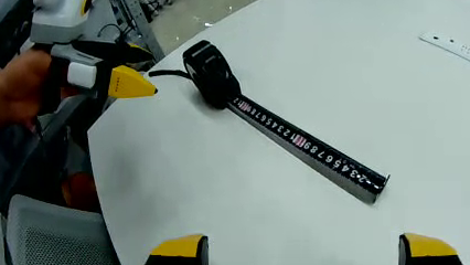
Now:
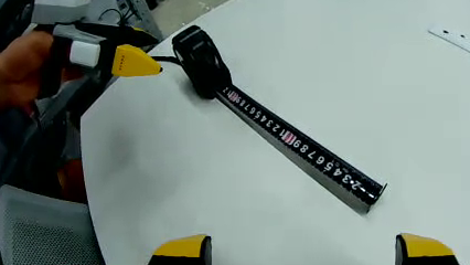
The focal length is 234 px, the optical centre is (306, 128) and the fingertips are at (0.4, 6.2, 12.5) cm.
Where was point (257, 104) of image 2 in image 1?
[268, 112]
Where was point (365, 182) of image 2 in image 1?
[370, 175]
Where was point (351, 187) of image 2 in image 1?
[358, 180]
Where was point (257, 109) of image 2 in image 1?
[268, 117]
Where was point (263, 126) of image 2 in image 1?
[274, 131]
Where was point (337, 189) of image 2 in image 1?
[345, 183]
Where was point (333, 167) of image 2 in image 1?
[341, 164]
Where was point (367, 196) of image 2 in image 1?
[372, 188]
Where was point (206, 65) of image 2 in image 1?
[218, 78]
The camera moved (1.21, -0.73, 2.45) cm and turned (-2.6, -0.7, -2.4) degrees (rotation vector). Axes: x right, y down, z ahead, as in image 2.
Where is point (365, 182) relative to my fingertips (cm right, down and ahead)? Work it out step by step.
Same point in image 1: (370, 175)
Lens distortion: small
With the camera's turn undone = (370, 175) rotated by (2.6, 0.7, 2.4) degrees = (371, 167)
Disparity in y = 167 - 182 = -15 px
Pixels from centre = 167 - 128 = 39 px
Depth = (focal length * move down - pixels from centre * move ahead) / disparity = (234 * (-0.73) - 39 * 2.45) / (-15) = (-170.82 - 95.55) / (-15) = -266.37 / (-15) = 17.8 cm
Right of the camera ≈ 4.7 cm
Down from the camera ≈ 4.3 cm
From the fingertips = (right, down, depth) - fingertips = (4.7, 4.3, 17.8) - (0.4, 6.2, 12.5) = (4.3, -1.9, 5.3) cm
If I closed now, would that point be between the fingertips? no
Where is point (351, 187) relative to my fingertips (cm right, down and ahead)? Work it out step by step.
Same point in image 1: (358, 180)
Lens distortion: too large to triangulate
Estimated depth ≈ 18.8 cm
Right of the camera ≈ 3.7 cm
Down from the camera ≈ 4.9 cm
From the fingertips = (right, down, depth) - fingertips = (3.7, 4.9, 18.8) - (0.4, 6.2, 12.5) = (3.3, -1.3, 6.3) cm
If I closed now, would that point be between the fingertips? no
